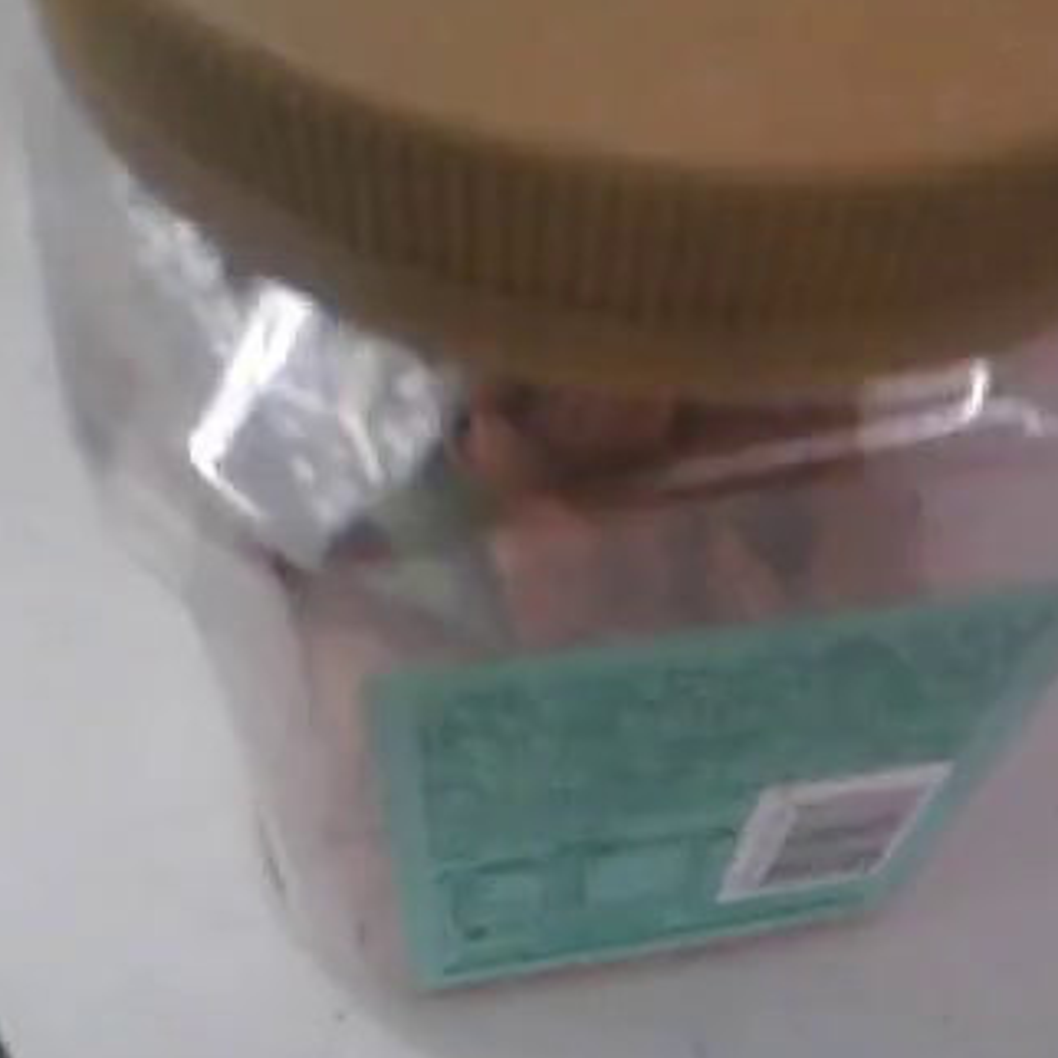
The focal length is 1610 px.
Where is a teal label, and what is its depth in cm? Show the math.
Pixel: (694, 786)
Edge pixels: (388, 833), (1000, 750)
Size in the image = √((1000 − 388)² + (833 − 750)²) = 618 px
True size ≈ 6.0 cm
Depth = focal length × true size / size in the image = 1610 × 6.0 / 618 = 15.6 cm
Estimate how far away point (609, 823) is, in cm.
15.4
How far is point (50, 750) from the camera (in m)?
0.233
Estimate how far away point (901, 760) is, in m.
0.156
